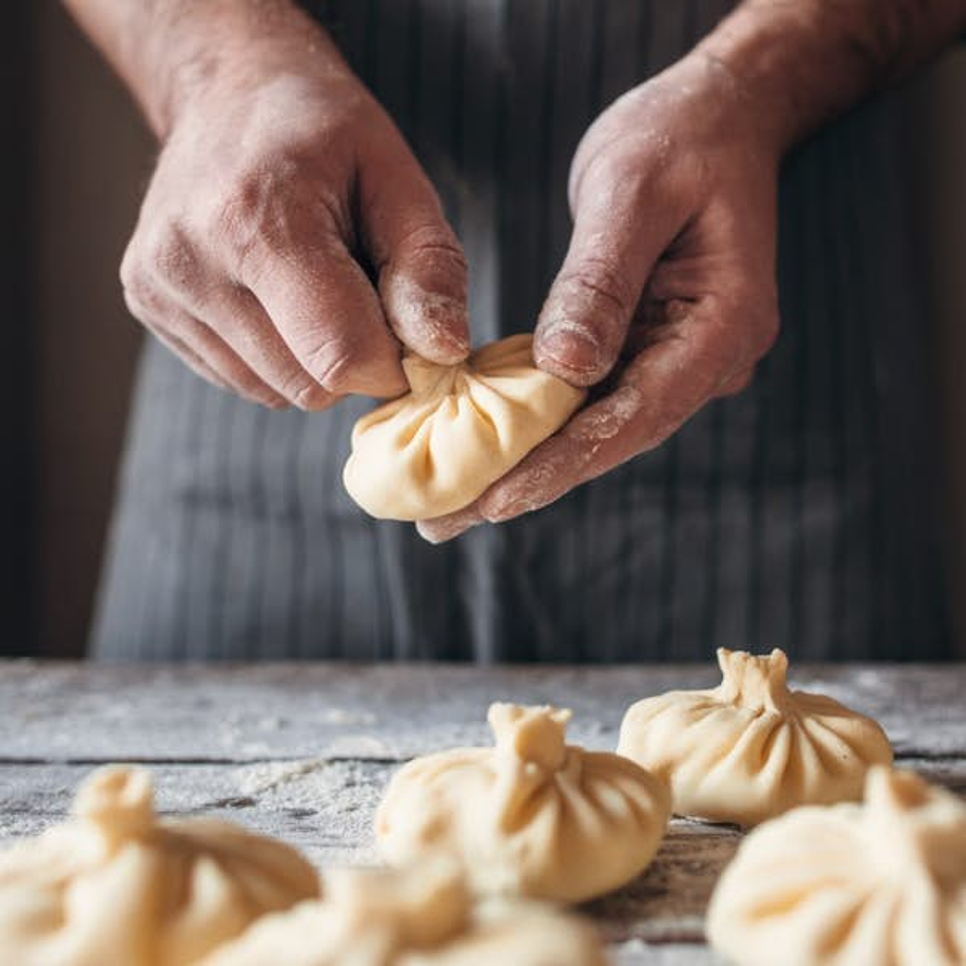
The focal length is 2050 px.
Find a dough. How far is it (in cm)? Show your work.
Location: (412, 928)
Edges: (206, 960), (593, 931)
Span in the image = sqrt((593 - 206)**2 + (960 - 931)**2) = 388 px
Real span ~ 8.3 cm
Distance from the camera = focal length * real span / span in the image = 2050 * 8.3 / 388 = 43.9 cm
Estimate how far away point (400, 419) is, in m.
0.624
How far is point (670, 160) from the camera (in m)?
0.639
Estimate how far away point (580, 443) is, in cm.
62.1
